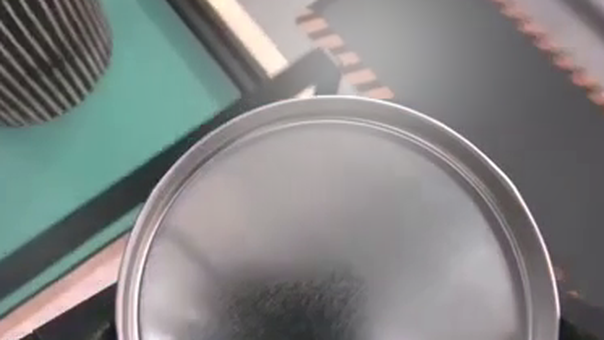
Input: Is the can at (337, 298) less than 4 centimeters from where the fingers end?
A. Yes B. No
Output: A
